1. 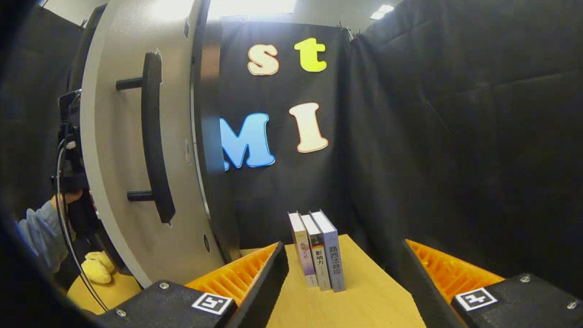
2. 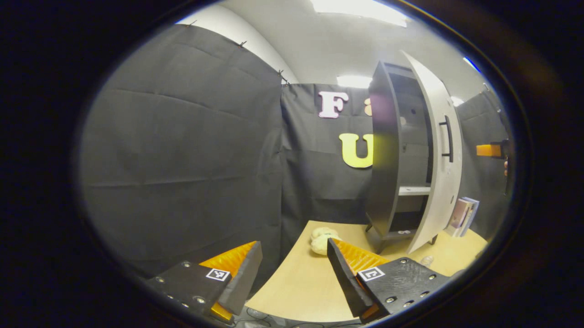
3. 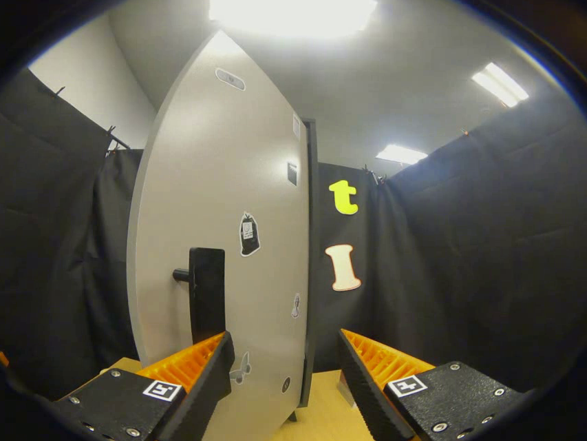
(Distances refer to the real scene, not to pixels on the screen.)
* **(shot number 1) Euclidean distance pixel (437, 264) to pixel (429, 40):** 86.0 cm.
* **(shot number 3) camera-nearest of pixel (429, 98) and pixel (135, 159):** Pixel (135, 159).
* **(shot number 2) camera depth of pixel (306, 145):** 92.9 cm.
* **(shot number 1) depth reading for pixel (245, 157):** 101.0 cm.
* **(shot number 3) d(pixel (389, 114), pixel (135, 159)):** 256.8 cm.
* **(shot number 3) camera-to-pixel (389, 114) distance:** 214.5 cm.
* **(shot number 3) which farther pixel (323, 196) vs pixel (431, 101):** Pixel (431, 101).
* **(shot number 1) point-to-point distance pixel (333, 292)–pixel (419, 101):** 76.1 cm.
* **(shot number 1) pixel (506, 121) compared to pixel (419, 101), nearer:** Pixel (506, 121).
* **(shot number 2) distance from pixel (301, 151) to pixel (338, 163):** 24.9 cm.
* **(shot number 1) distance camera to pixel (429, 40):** 60.7 cm.
